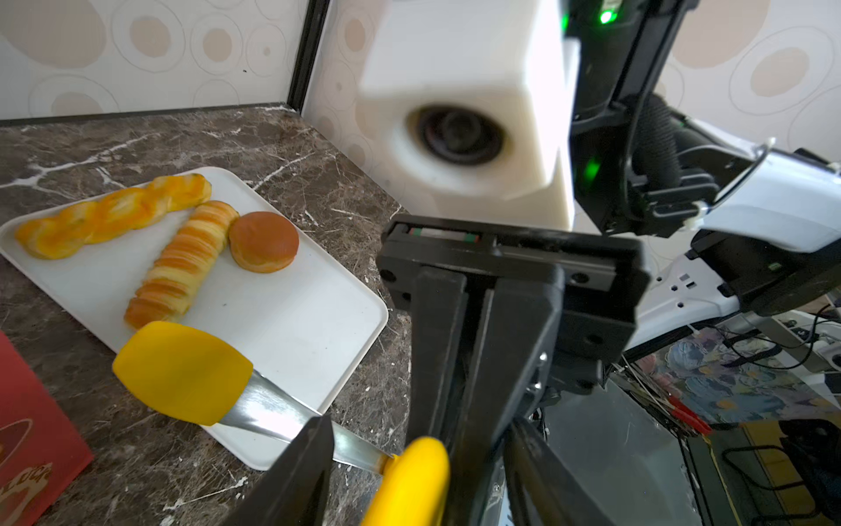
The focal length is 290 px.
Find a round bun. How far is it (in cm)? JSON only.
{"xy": [264, 234], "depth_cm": 42.1}
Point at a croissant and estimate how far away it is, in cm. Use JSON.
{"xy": [162, 300], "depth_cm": 31.6}
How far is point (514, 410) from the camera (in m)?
0.088
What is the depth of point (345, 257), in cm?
53.3
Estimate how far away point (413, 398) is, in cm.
9.4
